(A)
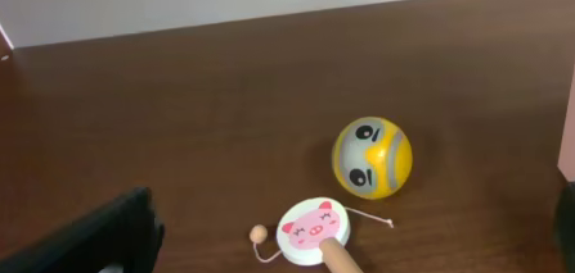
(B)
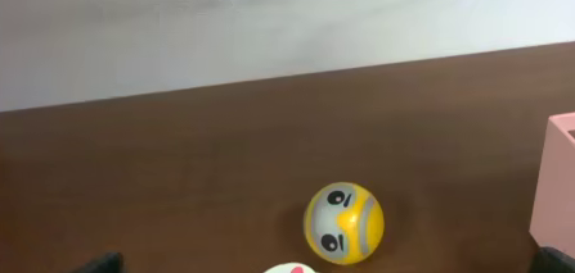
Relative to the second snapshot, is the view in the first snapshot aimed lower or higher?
Lower
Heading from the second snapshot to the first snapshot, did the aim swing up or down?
Down
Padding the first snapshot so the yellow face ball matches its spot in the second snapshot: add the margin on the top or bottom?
Top
